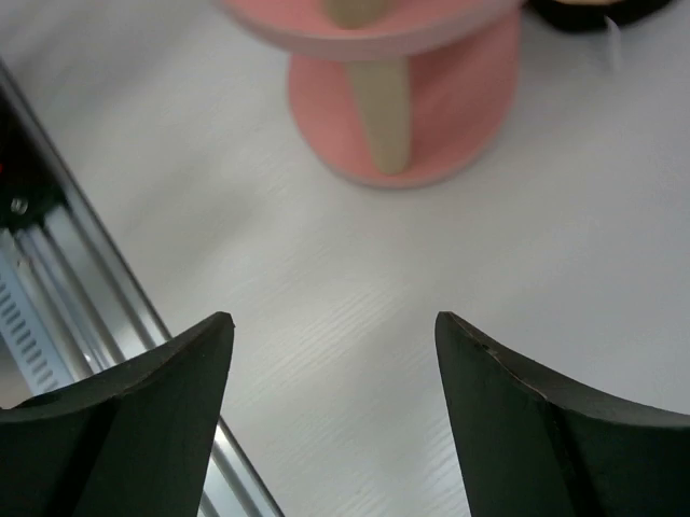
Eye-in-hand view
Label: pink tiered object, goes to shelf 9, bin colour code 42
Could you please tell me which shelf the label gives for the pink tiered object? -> The label says it goes to shelf 9.
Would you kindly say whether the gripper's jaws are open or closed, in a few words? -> Open, with nothing between them
Which is the more faraway one, the spot at column 464, row 97 or the wooden post at column 380, row 119? -> In this photo, of the spot at column 464, row 97 and the wooden post at column 380, row 119, the more distant one is the spot at column 464, row 97.
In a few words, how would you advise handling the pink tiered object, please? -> Grip it gently and keep it level
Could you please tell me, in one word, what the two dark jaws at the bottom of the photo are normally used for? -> Gripping
